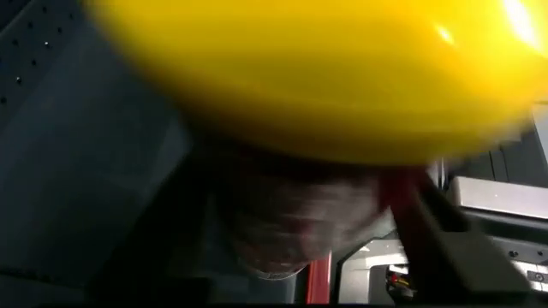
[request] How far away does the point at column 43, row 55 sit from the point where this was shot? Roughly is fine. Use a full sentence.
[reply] The image puts the point at column 43, row 55 at a depth of 30 centimeters.
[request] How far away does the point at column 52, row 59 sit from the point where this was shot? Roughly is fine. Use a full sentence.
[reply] The image puts the point at column 52, row 59 at a depth of 31 centimeters.
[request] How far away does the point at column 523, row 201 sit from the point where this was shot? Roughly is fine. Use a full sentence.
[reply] The image puts the point at column 523, row 201 at a depth of 41 centimeters.
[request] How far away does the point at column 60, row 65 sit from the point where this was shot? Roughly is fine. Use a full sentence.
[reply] The image puts the point at column 60, row 65 at a depth of 31 centimeters.
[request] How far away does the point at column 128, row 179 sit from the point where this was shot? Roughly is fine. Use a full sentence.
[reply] The image puts the point at column 128, row 179 at a depth of 25 centimeters.
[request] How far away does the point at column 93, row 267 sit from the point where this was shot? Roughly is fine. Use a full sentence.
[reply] The image puts the point at column 93, row 267 at a depth of 21 centimeters.
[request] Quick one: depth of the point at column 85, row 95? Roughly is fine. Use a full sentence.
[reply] Relative to the camera, the point at column 85, row 95 sits at a depth of 29 centimeters.
